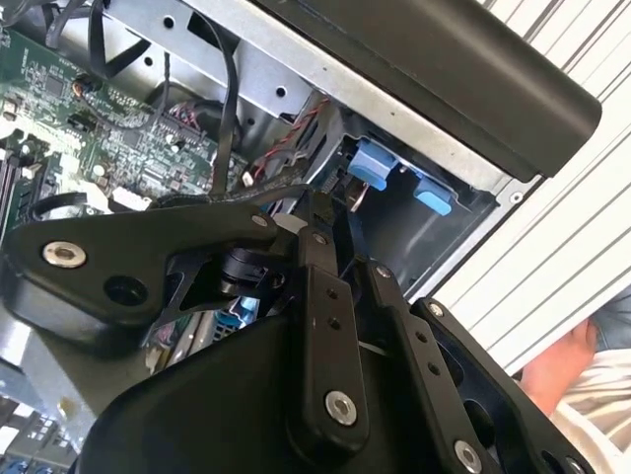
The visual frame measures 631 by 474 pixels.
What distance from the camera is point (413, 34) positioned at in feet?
0.405

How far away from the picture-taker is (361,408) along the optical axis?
66mm

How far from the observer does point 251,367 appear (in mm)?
72

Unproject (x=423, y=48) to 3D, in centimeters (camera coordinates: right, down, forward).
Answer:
(3.5, -6.1, 12.5)

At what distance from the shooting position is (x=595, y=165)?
328 mm

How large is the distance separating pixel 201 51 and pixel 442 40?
120 millimetres

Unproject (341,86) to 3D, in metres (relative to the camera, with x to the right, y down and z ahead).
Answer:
(0.009, -0.051, 0.132)

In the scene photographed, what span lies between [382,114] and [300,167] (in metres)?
0.064

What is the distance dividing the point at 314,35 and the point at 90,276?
99 millimetres

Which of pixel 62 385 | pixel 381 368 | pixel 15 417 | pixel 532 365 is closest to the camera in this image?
pixel 62 385

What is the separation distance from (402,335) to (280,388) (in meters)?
0.034

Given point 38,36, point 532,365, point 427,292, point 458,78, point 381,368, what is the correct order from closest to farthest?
point 381,368 → point 458,78 → point 427,292 → point 38,36 → point 532,365

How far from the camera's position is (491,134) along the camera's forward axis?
0.455 feet

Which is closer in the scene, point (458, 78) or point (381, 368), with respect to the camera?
point (381, 368)

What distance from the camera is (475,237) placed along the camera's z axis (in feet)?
0.545

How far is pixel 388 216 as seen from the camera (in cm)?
24.8

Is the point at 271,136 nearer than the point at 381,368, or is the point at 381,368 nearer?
the point at 381,368

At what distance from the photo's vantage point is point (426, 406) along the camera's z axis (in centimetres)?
7.3

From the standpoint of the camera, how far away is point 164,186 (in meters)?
0.313

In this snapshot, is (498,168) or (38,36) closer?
(498,168)

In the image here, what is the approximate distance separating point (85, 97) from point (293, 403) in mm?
296

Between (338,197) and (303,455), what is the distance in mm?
116

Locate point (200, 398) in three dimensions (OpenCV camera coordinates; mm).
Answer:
(-18, 26, 62)
